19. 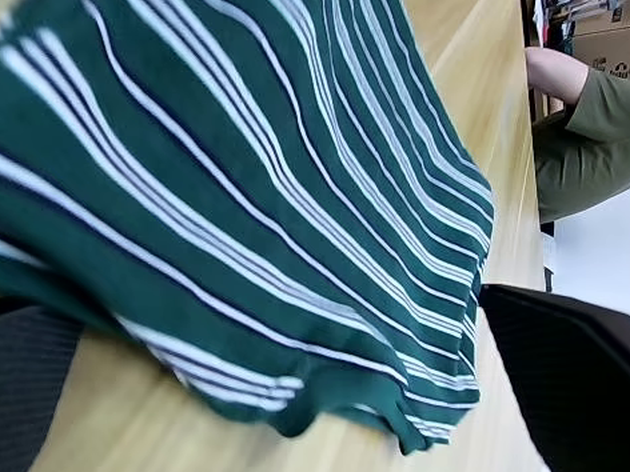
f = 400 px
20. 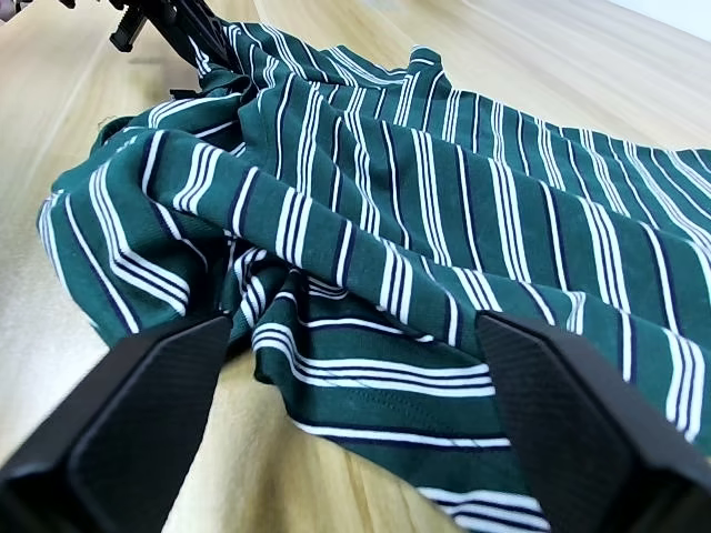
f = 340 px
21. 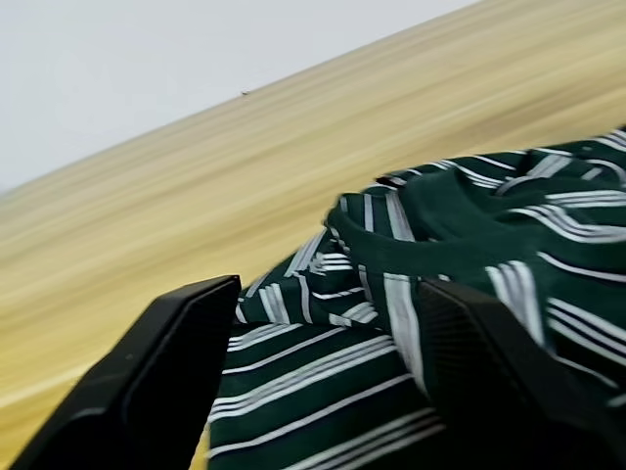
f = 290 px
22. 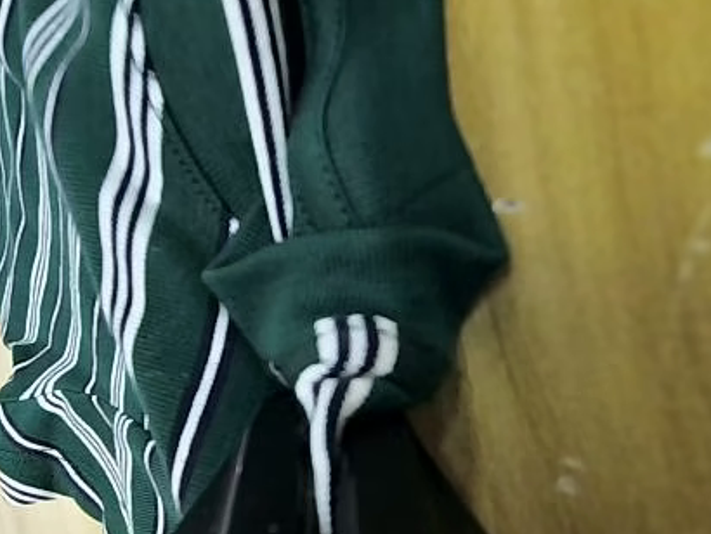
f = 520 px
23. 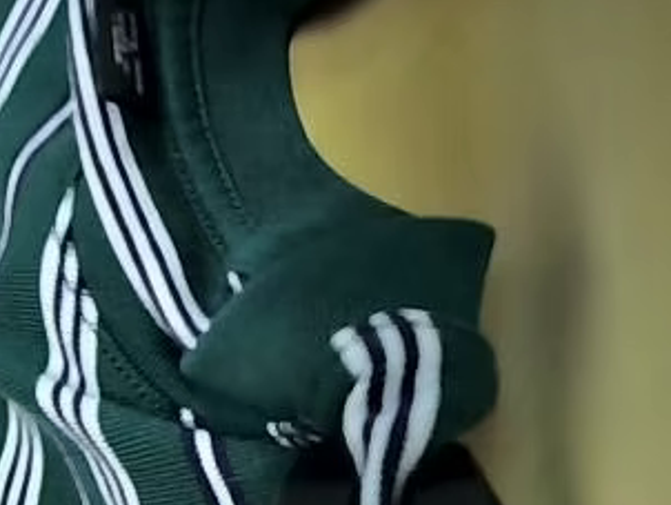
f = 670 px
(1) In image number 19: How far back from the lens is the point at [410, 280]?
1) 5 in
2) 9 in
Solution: 2
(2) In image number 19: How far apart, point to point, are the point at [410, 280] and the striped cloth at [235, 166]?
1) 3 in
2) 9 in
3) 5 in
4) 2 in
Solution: 3
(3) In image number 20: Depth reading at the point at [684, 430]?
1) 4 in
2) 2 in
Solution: 1
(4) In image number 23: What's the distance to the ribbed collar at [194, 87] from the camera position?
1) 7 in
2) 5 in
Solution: 2
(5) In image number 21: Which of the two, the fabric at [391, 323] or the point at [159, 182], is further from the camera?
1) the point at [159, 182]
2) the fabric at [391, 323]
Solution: 1
